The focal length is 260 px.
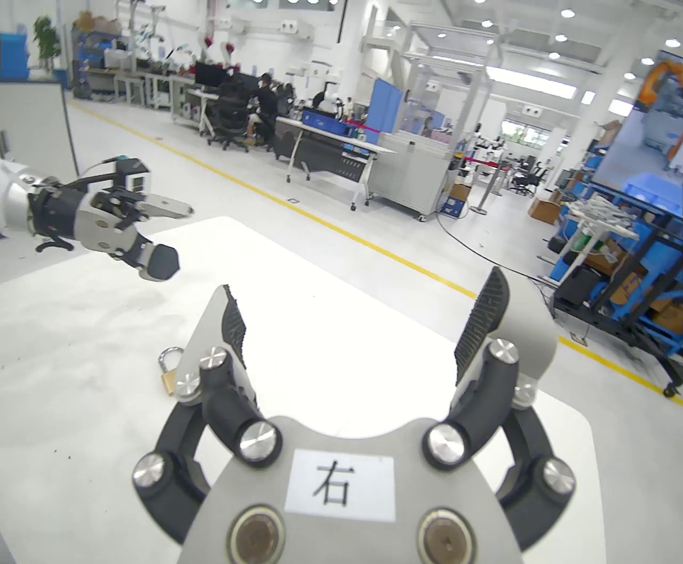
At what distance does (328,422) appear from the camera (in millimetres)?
339

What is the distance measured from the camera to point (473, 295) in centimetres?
200.0

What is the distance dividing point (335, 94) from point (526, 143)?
4513 millimetres

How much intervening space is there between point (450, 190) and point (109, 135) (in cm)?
484.2

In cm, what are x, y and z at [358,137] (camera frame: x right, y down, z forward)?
(20.5, -158.0, 300.6)

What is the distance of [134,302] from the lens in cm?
43.1

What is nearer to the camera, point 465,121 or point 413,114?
point 465,121

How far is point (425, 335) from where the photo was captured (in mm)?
512

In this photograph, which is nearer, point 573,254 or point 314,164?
point 573,254

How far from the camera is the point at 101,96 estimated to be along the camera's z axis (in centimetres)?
449.1

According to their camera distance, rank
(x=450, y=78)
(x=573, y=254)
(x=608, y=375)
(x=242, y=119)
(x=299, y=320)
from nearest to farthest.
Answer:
(x=299, y=320) < (x=608, y=375) < (x=573, y=254) < (x=450, y=78) < (x=242, y=119)

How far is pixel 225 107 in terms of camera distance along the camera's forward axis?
151.87 inches

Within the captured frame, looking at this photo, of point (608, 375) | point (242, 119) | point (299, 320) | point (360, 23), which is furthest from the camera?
point (360, 23)

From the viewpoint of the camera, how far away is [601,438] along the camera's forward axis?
112.6 cm

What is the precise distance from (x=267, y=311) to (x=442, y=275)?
194.5 cm

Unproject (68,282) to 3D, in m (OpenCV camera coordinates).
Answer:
(-0.505, 0.024, 0.429)

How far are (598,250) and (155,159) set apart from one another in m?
4.837

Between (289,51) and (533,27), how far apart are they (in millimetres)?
5071

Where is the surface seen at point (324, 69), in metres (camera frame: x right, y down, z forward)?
(-0.259, -2.927, 3.589)

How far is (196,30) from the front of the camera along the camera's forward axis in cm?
496.4

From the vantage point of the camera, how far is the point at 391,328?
1.673ft

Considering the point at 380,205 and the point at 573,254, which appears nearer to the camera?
the point at 573,254

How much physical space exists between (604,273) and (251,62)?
7554 mm
